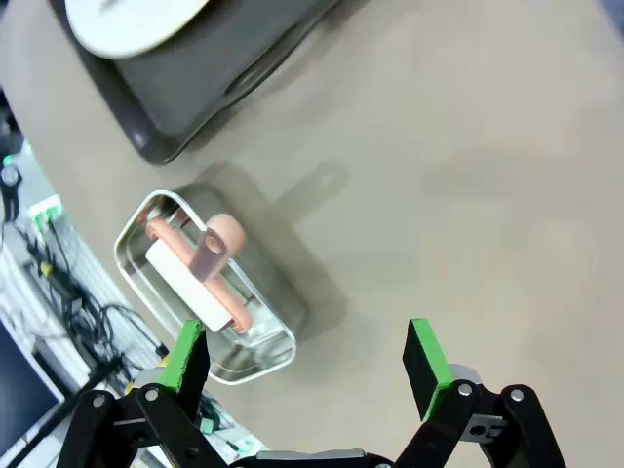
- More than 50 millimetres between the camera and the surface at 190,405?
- yes
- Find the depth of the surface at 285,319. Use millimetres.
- I'd estimate 281 millimetres.
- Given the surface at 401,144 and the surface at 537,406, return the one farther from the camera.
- The surface at 401,144 is more distant.
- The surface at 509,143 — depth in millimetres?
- Depth: 219 millimetres.
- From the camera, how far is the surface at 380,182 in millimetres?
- The surface at 380,182 sits about 262 millimetres away.
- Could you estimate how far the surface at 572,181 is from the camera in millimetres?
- It's 210 millimetres away.
